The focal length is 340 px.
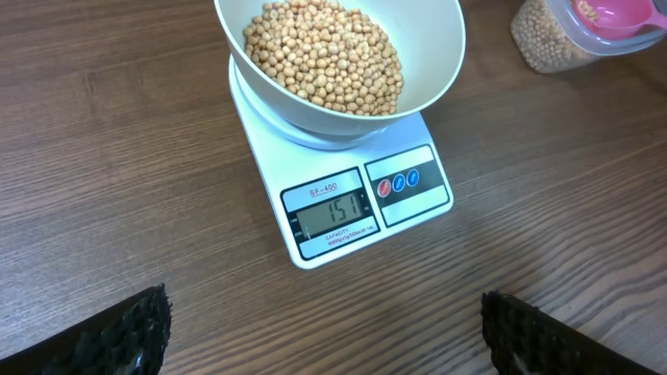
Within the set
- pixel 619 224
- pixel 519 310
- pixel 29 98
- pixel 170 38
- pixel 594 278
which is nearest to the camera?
pixel 519 310

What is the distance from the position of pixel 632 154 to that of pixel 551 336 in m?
0.45

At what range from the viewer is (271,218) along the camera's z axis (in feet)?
0.88

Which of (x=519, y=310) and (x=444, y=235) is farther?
(x=444, y=235)

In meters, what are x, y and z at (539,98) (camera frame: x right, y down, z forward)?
(0.233, -0.102, 0.380)

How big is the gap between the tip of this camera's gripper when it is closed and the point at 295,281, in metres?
0.17

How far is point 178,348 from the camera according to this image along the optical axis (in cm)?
22.7

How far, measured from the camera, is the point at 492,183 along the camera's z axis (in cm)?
33.1

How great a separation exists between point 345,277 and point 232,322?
0.09 m

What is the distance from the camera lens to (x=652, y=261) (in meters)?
0.36

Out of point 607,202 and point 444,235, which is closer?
point 444,235

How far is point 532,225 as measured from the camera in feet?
1.08

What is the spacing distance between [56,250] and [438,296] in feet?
0.94

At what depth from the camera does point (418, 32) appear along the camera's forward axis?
0.878 feet

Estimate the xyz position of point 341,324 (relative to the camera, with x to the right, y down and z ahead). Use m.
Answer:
(0.005, 0.104, 0.259)

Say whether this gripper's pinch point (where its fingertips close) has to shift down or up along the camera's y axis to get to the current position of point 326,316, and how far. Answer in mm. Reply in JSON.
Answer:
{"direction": "down", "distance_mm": 64}

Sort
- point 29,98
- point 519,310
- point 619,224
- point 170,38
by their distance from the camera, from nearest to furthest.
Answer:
point 519,310, point 29,98, point 170,38, point 619,224

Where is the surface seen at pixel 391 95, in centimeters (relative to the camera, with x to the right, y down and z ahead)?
(4.5, -7.3, 26.4)

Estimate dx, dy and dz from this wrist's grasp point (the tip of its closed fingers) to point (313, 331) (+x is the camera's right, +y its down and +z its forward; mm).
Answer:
(-15, 73, 157)

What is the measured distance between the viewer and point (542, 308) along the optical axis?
1.010ft

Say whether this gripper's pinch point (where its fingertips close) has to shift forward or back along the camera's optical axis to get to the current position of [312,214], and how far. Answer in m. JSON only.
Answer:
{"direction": "forward", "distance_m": 0.161}

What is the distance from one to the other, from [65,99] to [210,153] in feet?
0.37

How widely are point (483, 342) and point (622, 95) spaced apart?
368 millimetres

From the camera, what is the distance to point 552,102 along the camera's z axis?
38.4 cm

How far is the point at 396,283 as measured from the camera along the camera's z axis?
0.915 feet

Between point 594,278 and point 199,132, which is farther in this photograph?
point 594,278

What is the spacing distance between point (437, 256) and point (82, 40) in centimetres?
34.2
